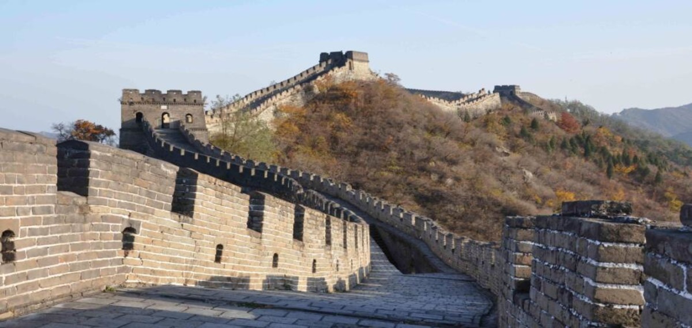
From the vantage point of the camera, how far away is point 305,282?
12.2m

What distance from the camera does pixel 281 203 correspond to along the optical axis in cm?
1070

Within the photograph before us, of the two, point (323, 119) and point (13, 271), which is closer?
point (13, 271)

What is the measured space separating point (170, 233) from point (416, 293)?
25.5ft

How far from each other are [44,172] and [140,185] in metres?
1.42

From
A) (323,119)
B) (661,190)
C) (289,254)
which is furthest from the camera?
(661,190)

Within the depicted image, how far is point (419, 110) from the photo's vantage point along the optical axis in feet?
208

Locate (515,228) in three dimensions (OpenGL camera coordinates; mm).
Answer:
(1481, -561, -6387)

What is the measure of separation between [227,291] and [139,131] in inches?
1551

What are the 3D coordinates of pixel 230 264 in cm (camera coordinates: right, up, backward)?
(-148, -129, -941)

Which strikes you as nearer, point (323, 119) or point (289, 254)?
point (289, 254)

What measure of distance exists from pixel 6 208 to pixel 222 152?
30.9 meters

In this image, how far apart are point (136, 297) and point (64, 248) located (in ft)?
2.58

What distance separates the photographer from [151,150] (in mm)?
38219

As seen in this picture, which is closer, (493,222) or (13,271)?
(13,271)

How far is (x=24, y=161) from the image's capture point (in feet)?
19.5

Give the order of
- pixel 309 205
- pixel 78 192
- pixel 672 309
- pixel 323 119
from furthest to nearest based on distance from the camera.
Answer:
pixel 323 119
pixel 309 205
pixel 78 192
pixel 672 309

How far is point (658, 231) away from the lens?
300 centimetres

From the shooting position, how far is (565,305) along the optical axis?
440 centimetres

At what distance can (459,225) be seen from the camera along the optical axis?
42812 millimetres

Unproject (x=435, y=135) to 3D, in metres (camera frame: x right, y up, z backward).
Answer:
(7.19, 2.30, -59.12)

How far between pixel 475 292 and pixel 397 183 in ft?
103

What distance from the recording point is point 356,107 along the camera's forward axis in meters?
60.8
